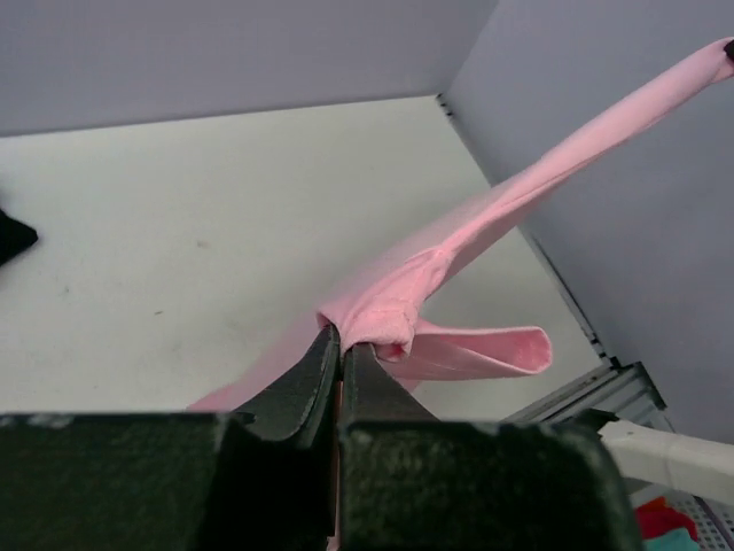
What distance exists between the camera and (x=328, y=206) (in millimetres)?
818

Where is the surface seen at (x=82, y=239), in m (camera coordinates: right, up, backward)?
(-0.413, 0.060, -0.652)

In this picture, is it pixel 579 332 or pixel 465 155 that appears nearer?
pixel 579 332

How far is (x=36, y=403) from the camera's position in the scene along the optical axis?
547 mm

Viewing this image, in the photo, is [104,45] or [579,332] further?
[579,332]

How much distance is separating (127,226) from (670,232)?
883 millimetres

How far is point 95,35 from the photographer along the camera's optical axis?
2.007 feet

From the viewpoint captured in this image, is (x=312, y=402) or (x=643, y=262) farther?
(x=643, y=262)

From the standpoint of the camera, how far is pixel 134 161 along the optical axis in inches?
29.01

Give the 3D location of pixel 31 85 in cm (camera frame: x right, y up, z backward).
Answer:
(-47.7, 27.9, -63.8)

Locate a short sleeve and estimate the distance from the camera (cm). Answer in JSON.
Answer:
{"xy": [492, 350], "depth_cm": 18.1}

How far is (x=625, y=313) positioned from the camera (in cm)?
86.8

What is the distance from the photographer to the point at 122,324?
61.8 cm

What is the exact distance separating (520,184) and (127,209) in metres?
0.662

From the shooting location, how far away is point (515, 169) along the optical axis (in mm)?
994

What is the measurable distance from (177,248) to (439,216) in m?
0.487

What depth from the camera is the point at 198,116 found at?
0.819 metres

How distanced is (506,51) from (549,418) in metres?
0.728
